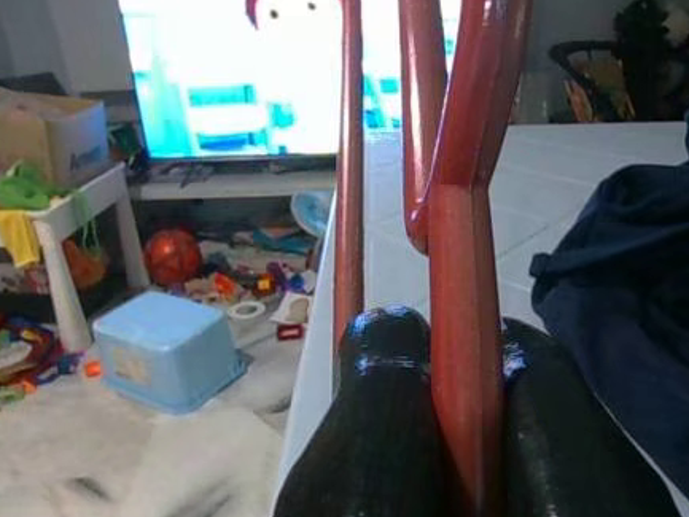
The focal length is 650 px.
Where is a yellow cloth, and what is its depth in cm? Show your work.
Location: (11, 223)
Edge pixels: (4, 210), (34, 263)
Size in the image = √((34 − 4)² + (263 − 210)²) = 61 px
Physical size ≈ 13.5 cm
Distance from the camera = focal length × physical size / size in the image = 650 × 13.5 / 61 = 143.9 cm
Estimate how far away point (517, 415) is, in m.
0.069
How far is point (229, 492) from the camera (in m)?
1.231
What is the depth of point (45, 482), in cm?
126.5
